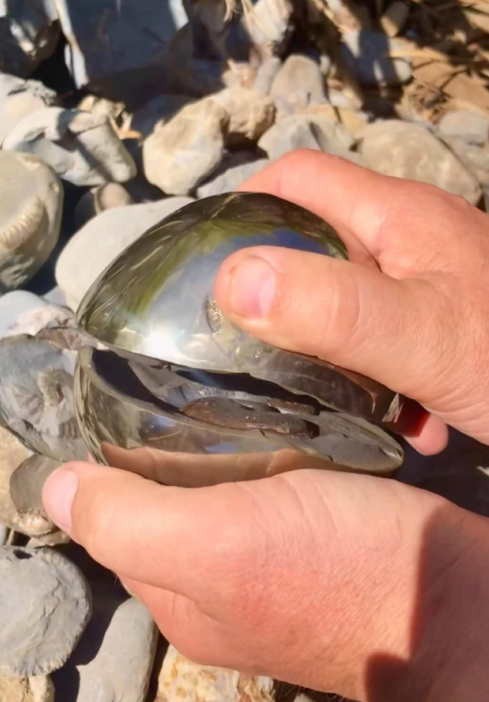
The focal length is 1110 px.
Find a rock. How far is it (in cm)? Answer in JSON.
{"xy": [106, 244], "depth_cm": 34.7}
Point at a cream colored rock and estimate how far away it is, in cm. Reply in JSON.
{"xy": [416, 157], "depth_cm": 38.3}
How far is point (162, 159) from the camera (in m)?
0.375
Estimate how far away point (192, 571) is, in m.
0.229
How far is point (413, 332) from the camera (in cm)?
23.4
